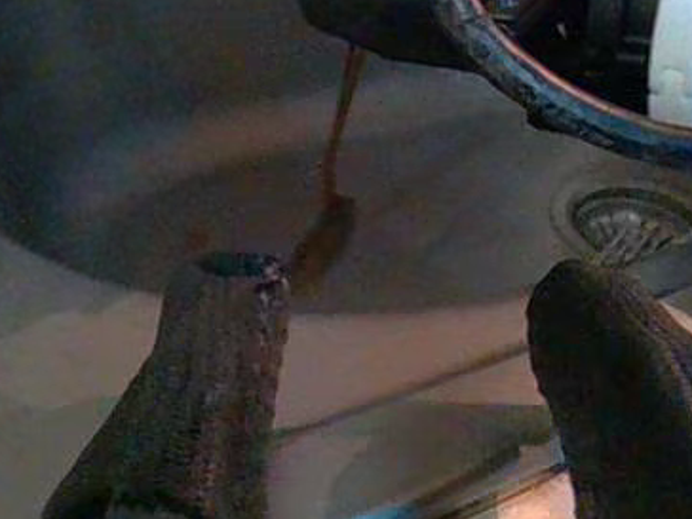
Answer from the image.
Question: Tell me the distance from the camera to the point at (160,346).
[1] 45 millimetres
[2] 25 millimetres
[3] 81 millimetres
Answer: [3]

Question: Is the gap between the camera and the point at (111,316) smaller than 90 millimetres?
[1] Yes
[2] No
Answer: [2]

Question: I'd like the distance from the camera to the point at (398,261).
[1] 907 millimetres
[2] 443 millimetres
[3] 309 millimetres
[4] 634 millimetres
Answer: [2]

